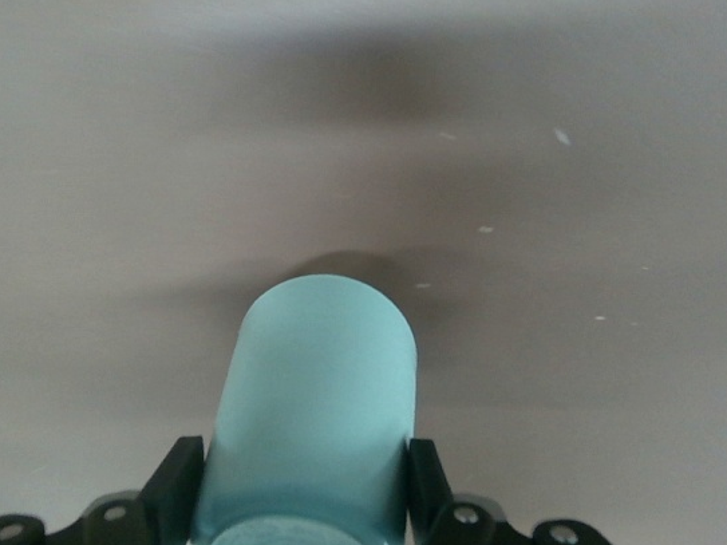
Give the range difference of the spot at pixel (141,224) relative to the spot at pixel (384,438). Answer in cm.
roughly 6.7 centimetres
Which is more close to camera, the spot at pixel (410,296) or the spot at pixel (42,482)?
the spot at pixel (410,296)
